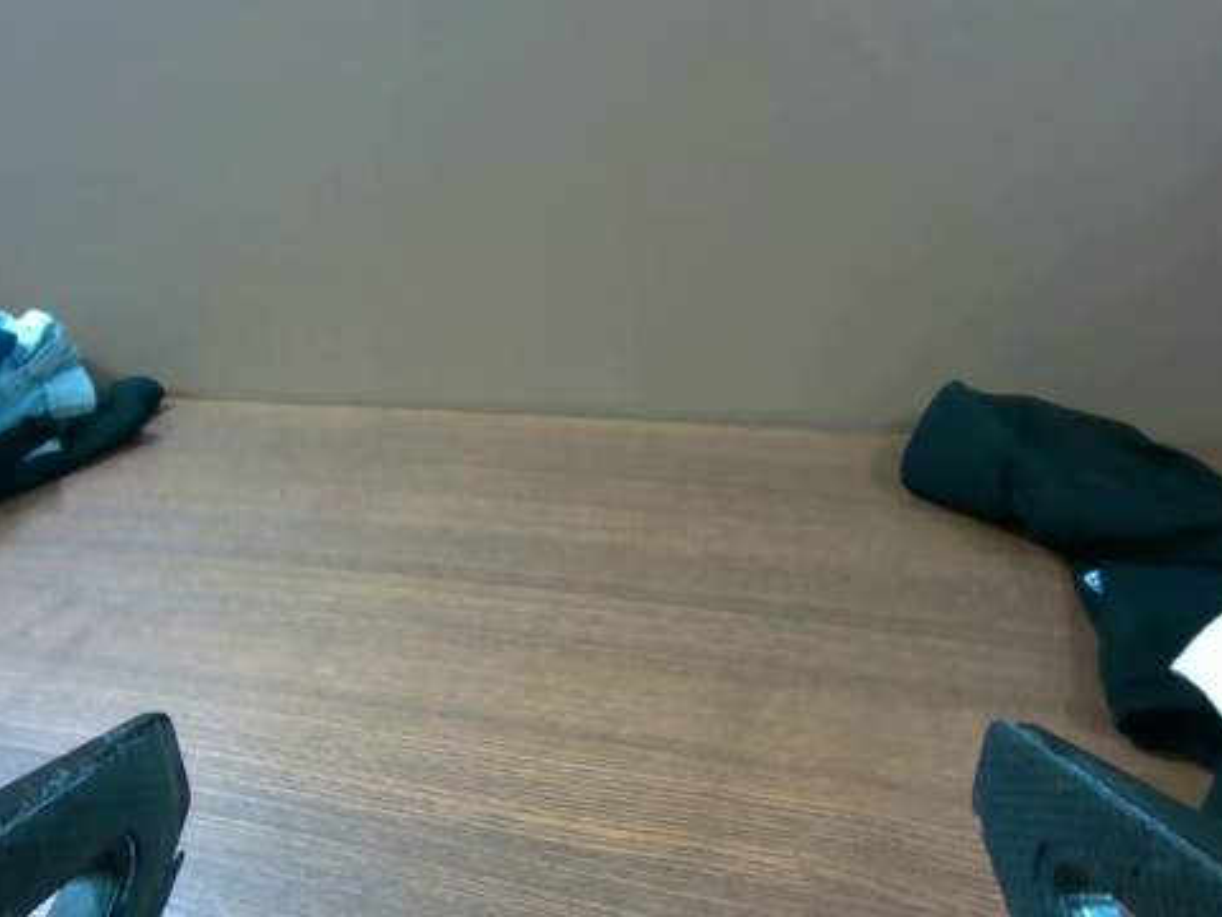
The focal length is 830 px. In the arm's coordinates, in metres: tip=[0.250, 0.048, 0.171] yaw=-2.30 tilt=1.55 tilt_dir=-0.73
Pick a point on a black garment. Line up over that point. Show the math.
Black garment: pixel (1174, 538)
Going straight down, the gripper lands: below the image
Error right in the image ≈ 0.272 m
Error up in the image ≈ 0.270 m
Image right, in the arm's axes = (cos(yaw), sin(yaw)) = (cos(-2.30), sin(-2.30)) = (-0.666, -0.746)
Image up, in the arm's axes = (-sin(yaw), cos(yaw)) = (0.746, -0.666)
Move = error right × image right + error up × image up = 0.272 × (-0.666, -0.746) + 0.270 × (0.746, -0.666) = (0.020, -0.383) m
New position = tip + move = (0.250, 0.048) + (0.020, -0.383) = (0.270, -0.335) m
Length of the move = √(0.020² + (-0.383)²) = 0.384 m
Lined up already (within 0.02 m)? 0.384 ≥ 0.02, so no
